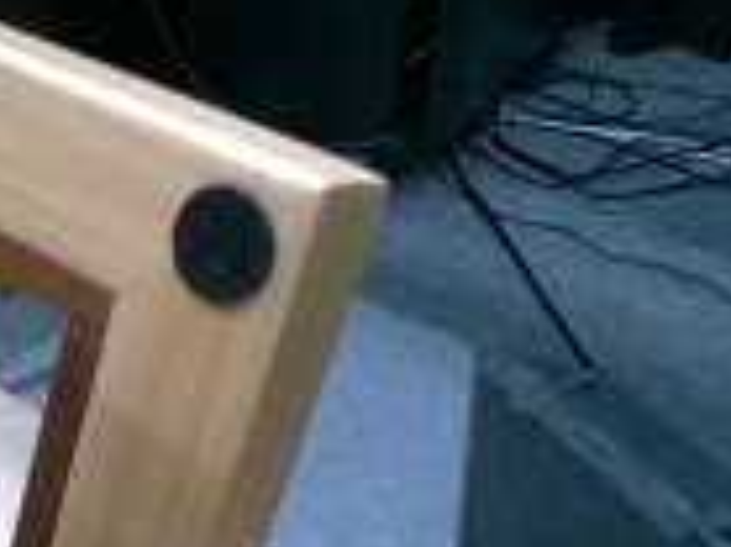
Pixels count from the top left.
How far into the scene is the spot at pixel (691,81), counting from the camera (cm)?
~205.9 cm
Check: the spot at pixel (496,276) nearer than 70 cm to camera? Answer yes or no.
no
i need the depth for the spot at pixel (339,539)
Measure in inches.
~49.2 in
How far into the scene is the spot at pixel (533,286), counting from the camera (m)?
~1.613 m
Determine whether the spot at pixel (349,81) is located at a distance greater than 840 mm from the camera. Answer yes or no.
yes
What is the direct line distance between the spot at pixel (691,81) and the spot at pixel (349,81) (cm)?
~69.8 cm
